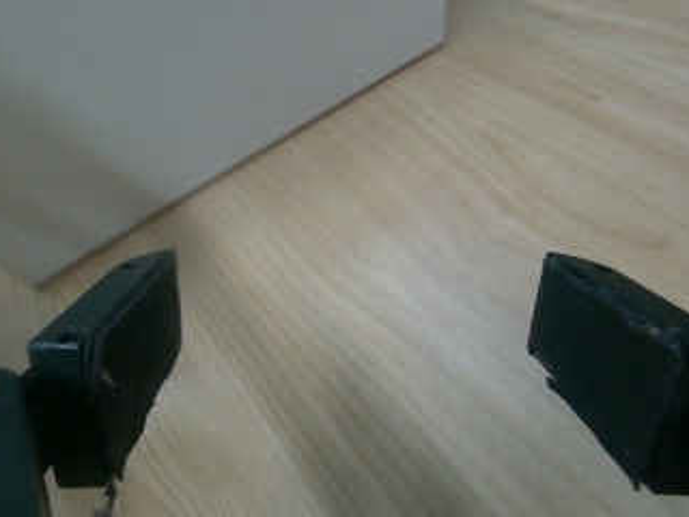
Q: what is the distance from camera to the spot at [442, 149] minus the distance to the spot at [420, 360]
No need to be exact.
A: My estimate is 0.06 m.
Q: How far into the scene is the box wall @ [121, 106], counting from the camera? No need to be exact.
A: Its depth is about 0.20 m.
Q: Does the spot at [485, 444] appear deeper in the image than the spot at [347, 65]?
A: No.
Q: what is distance of the spot at [399, 130] to the camera
No need to be exact.
A: Close to 0.26 m.
